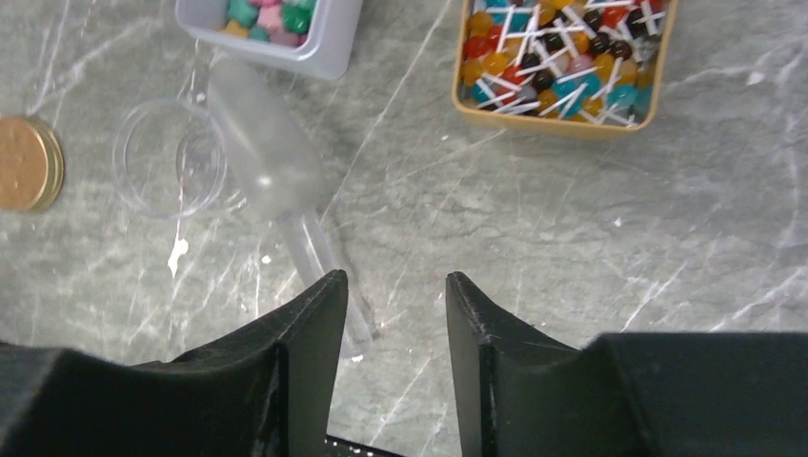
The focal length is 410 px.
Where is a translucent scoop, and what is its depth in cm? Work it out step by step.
Pixel: (273, 157)
Edge pixels: (239, 185), (312, 148)
Apparent size = sqrt((312 - 239)**2 + (185 - 148)**2) = 82 px
Physical size ~ 6.4 cm
Distance = focal length * physical size / apparent size = 410 * 6.4 / 82 = 32.0 cm
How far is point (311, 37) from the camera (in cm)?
25.1
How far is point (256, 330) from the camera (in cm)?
9.0
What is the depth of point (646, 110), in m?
0.242
